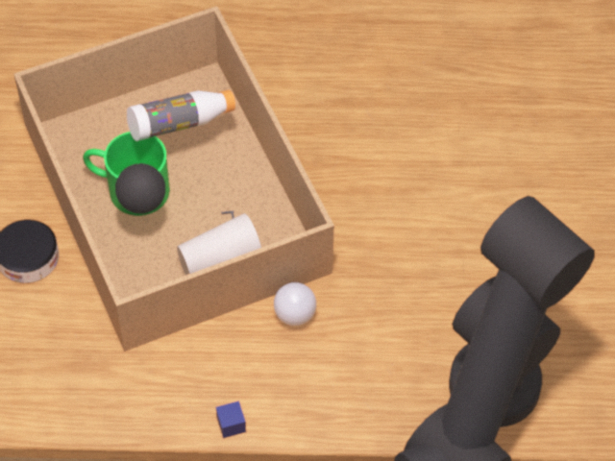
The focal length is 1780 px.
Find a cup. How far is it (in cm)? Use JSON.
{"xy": [218, 245], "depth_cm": 235.0}
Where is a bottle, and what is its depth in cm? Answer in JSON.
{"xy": [177, 112], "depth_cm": 239.8}
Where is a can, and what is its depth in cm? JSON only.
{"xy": [28, 251], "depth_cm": 238.0}
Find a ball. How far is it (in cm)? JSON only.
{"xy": [295, 303], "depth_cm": 231.8}
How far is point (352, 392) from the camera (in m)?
2.309
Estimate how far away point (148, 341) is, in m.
2.344
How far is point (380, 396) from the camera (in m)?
2.306
